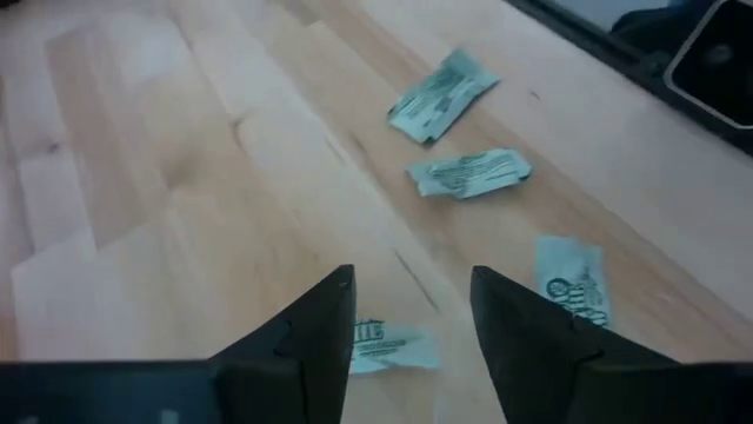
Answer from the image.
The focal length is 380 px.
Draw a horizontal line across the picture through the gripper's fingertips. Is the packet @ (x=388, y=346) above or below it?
below
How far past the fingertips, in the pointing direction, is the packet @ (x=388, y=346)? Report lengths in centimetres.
1.9 cm
